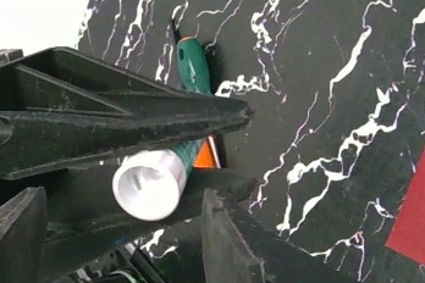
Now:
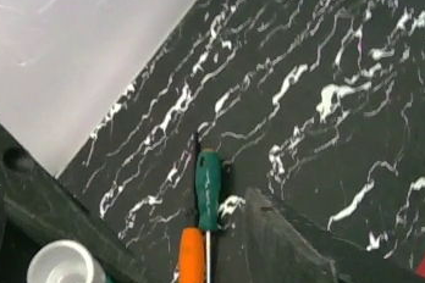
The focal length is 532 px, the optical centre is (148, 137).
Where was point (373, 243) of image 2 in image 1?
[382, 99]
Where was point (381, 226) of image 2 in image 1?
[388, 78]
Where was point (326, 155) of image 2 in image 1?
[312, 9]
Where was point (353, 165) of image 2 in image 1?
[344, 12]
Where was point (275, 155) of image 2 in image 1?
[257, 24]
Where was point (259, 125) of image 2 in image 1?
out of view
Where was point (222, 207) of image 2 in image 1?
[217, 96]
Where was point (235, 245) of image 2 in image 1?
[239, 134]
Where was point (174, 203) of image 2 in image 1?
hidden
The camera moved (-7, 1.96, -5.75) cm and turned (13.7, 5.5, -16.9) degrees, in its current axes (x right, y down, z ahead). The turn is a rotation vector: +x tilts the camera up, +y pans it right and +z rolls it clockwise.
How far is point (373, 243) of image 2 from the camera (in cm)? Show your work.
Match in image 1: (382, 99)
Lens distortion: small
Corrected for the turn = (382, 99) rotated by (-13.7, -5.5, 16.9) degrees = (311, 287)
Parallax in x = 311 - 373 = -62 px
Pixels from centre = 311 - 148 = 163 px
Depth = (focal length · move right - pixels from centre · move ahead) / parallax = (532 · (-7) - 163 · (-5.75)) / (-62) = (-3724 - (-937.25)) / (-62) = -2786.75 / (-62) = 44.9 cm
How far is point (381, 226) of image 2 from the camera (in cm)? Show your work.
Match in image 1: (388, 78)
Lens distortion: small
Corrected for the turn = (388, 78) rotated by (-13.7, -5.5, 16.9) degrees = (321, 268)
Parallax in x = 321 - 381 = -60 px
Pixels from centre = 321 - 148 = 173 px
Depth = (focal length · move right - pixels from centre · move ahead) / parallax = (532 · (-7) - 173 · (-5.75)) / (-60) = (-3724 - (-994.75)) / (-60) = -2729.25 / (-60) = 45.5 cm
